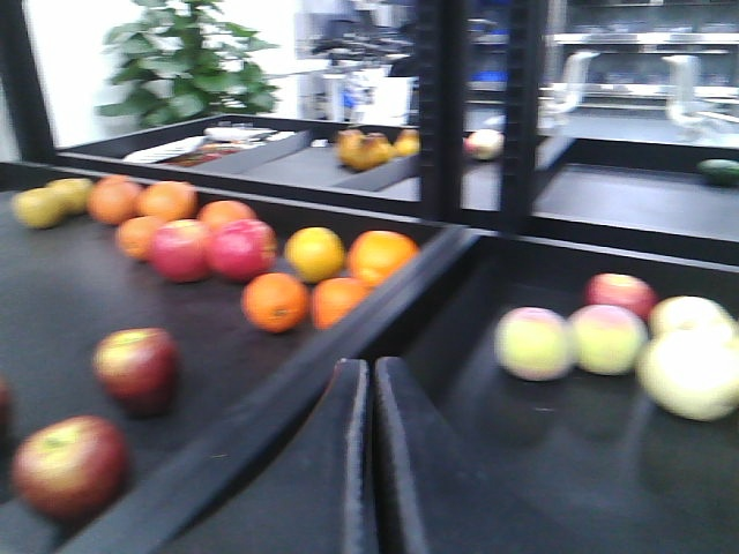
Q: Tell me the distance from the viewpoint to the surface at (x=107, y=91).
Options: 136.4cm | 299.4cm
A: 299.4cm
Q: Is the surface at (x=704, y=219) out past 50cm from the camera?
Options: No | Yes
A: Yes
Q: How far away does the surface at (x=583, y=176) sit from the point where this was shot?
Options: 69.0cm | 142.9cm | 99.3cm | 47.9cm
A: 142.9cm
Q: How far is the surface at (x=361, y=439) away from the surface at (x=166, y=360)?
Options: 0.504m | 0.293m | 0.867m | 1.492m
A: 0.504m
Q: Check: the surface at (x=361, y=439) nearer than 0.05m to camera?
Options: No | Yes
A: No
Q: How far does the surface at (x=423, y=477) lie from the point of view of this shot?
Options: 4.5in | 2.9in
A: 2.9in
